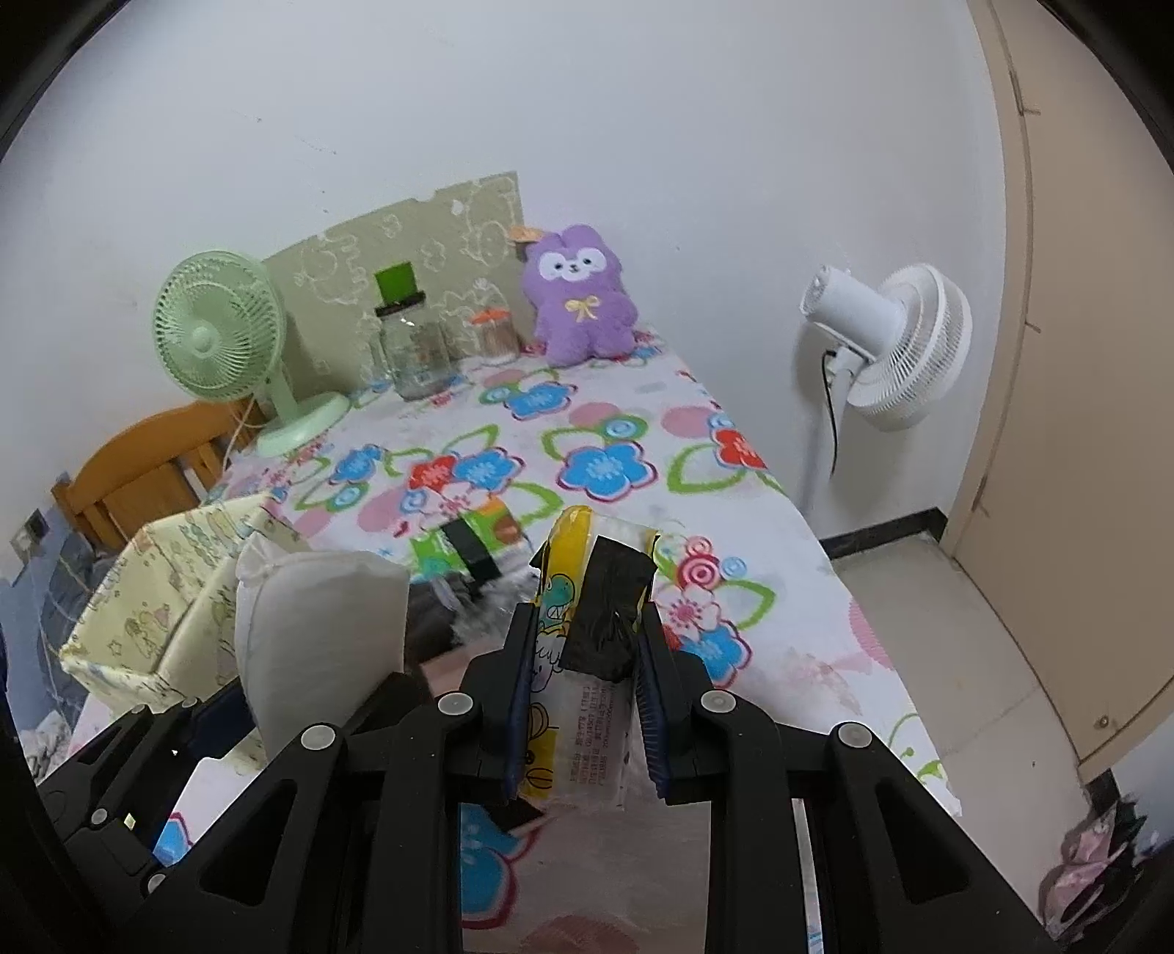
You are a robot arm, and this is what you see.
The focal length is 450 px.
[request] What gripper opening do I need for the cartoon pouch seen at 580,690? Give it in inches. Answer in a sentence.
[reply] The width across the cartoon pouch seen at 580,690 works out to 0.9 inches.
